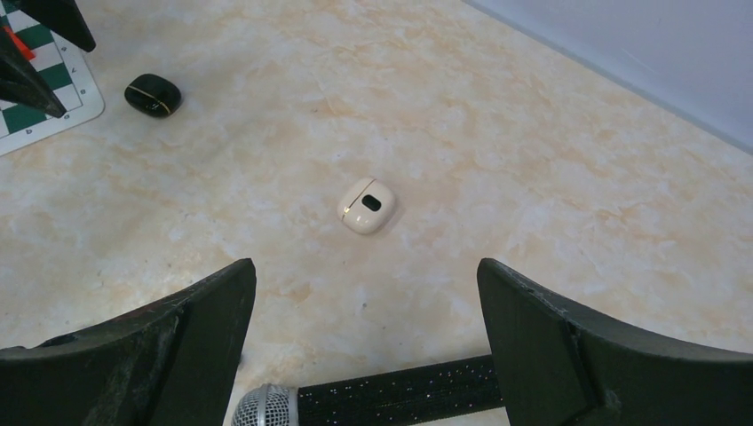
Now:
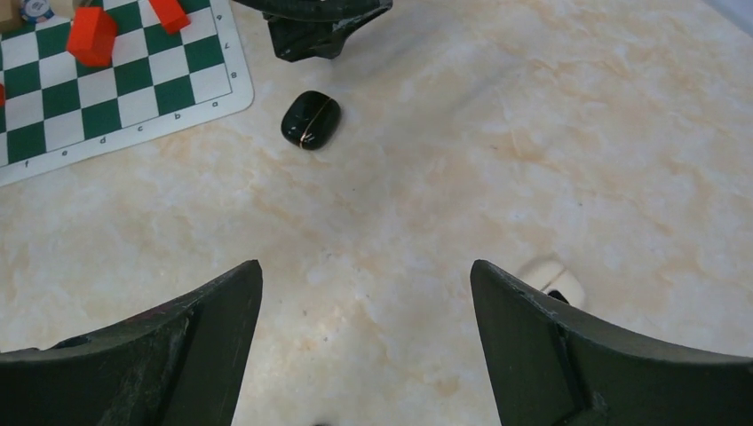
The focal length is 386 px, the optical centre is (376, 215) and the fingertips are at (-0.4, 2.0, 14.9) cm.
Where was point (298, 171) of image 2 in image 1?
[152, 155]
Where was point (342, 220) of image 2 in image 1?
[195, 186]
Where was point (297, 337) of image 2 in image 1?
[163, 287]
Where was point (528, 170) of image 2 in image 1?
[343, 122]
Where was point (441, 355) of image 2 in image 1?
[292, 271]
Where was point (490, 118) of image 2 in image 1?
[308, 91]
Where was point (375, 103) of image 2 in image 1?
[213, 94]
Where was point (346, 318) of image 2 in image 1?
[207, 260]
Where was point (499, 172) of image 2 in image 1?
[321, 127]
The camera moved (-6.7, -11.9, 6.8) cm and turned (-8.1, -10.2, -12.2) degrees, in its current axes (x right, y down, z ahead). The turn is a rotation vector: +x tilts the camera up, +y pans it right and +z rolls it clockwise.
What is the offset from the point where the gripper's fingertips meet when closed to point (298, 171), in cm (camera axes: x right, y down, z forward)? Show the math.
Match in image 1: (152, 155)
Lens distortion: small
Without the rotation = (152, 155) rotated by (8.1, 10.2, 12.2) degrees = (251, 67)
Shift in y = 67 − 171 = -104 px
Pixels from centre = 67 − 215 = -148 px
Depth = (focal length × move down − pixels from centre × move ahead) / shift = (386 × (-11.9) − (-148) × 6.8) / (-104) = (-4593.4 − (-1006.4)) / (-104) = -3587 / (-104) = 34.5 cm
Right of the camera = (x − centre x) × depth / focal length = (298 − 376) × 34.5 / 386 = -7.0 cm
Down from the camera = (y − centre y) × depth / focal length = (171 − 215) × 34.5 / 386 = -3.9 cm
From the fingertips = (right, down, depth) − fingertips = (-7.0, -3.9, 34.5) − (-0.4, 2.0, 14.9) = (-6.6, -5.9, 19.6) cm
Between the fingers? no
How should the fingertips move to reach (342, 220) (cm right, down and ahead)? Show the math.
Match in image 1: (195, 186)
Lens distortion: small
Without the rotation = (195, 186) rotated by (8.1, 10.2, 12.2) degrees = (284, 104)
Shift in y = 104 − 220 = -116 px
Pixels from centre = 104 − 215 = -111 px
Depth = (focal length × move down − pixels from centre × move ahead) / shift = (386 × (-11.9) − (-111) × 6.8) / (-116) = (-4593.4 − (-754.8)) / (-116) = -3838.6 / (-116) = 33.1 cm
Right of the camera = (x − centre x) × depth / focal length = (342 − 376) × 33.1 / 386 = -2.9 cm
Down from the camera = (y − centre y) × depth / focal length = (220 − 215) × 33.1 / 386 = 0.4 cm
From the fingertips = (right, down, depth) − fingertips = (-2.9, 0.4, 33.1) − (-0.4, 2.0, 14.9) = (-2.5, -1.6, 18.2) cm
Between the fingers? no
